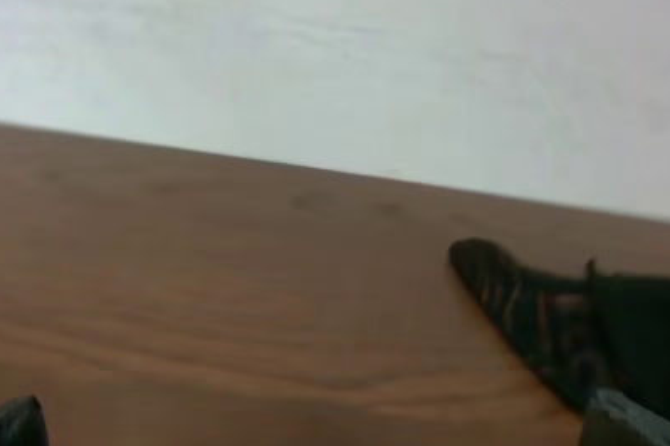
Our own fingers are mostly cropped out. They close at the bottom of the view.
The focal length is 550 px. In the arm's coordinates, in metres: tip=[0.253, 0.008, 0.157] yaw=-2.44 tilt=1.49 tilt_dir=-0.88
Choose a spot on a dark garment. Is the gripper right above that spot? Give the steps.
Dark garment: pixel (659, 341)
Spot straight below the gripper: below the picture
Gap right in the picture ≈ 0.263 m
Gap up in the picture ≈ 0.234 m
Picture right, in the arm's axes = (cos(yaw), sin(yaw)) = (cos(-2.44), sin(-2.44)) = (-0.764, -0.645)
Picture up, in the arm's axes = (-sin(yaw), cos(yaw)) = (0.645, -0.764)
Move = gap right × picture right + gap up × picture up = 0.263 × (-0.764, -0.645) + 0.234 × (0.645, -0.764) = (-0.050, -0.348) m
New position = tip + move = (0.253, 0.008) + (-0.050, -0.348) = (0.203, -0.340) m
Length of the move = √((-0.050)² + (-0.348)²) = 0.352 m
Lined up (within 0.02 m)? 0.352 ≥ 0.02, so no
